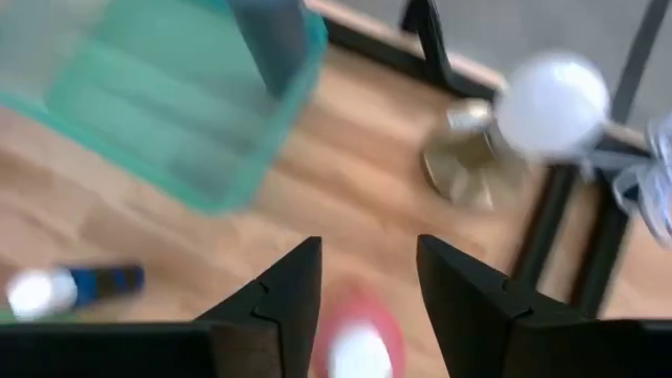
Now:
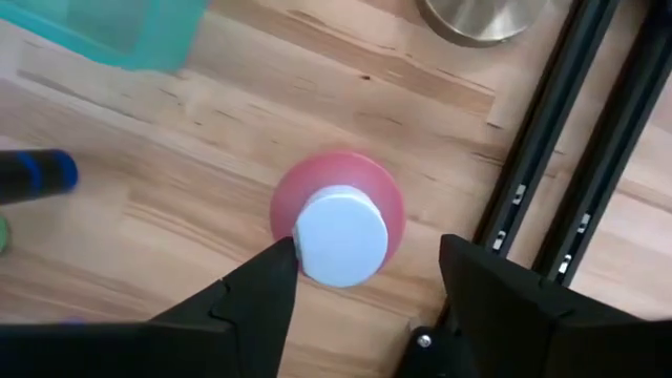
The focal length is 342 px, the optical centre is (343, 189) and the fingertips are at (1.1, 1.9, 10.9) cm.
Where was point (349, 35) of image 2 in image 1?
[370, 194]
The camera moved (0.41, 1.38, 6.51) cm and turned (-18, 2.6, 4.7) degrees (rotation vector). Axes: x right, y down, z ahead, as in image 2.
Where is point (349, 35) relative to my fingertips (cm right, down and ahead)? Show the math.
In image 1: (370, 194)
Lens distortion: small
Corrected for the turn = (370, 194) rotated by (18, -2.6, -4.7) degrees = (351, 82)
Shift in y = 82 - 35 = 47 px
Pixels from centre = 82 - 189 = -107 px
Depth = (focal length · move down - pixels from centre · move ahead) / shift = (342 · 1.38 - (-107) · 6.51) / 47 = (471.96 - (-696.57)) / 47 = 1168.53 / 47 = 24.9 cm
Right of the camera = (x - centre x) · depth / focal length = (349 - 343) · 24.9 / 342 = 0.4 cm
Down from the camera = (y - centre y) · depth / focal length = (35 - 189) · 24.9 / 342 = -11.2 cm
From the fingertips = (right, down, depth) - fingertips = (0.4, -11.2, 24.9) - (1.1, 1.9, 10.9) = (-0.7, -13.1, 14.0) cm
Between the fingers? no
